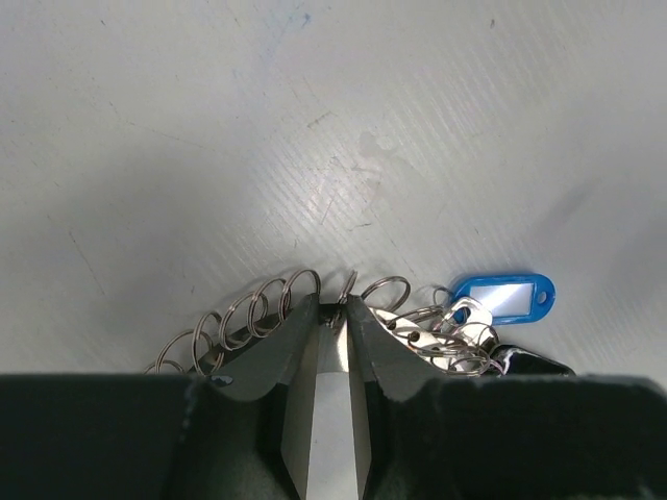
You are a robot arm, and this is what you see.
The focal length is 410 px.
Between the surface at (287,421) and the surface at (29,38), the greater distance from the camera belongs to the surface at (29,38).
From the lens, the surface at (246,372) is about 7.9 centimetres away.
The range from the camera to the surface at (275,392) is 6.5 centimetres.
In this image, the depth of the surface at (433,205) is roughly 16.5 centimetres.
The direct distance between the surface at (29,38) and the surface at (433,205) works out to 15.0 centimetres.
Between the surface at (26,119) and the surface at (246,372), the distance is 11.7 centimetres.
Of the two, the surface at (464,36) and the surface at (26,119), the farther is the surface at (464,36).
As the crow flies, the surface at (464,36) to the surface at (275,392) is 16.1 centimetres.
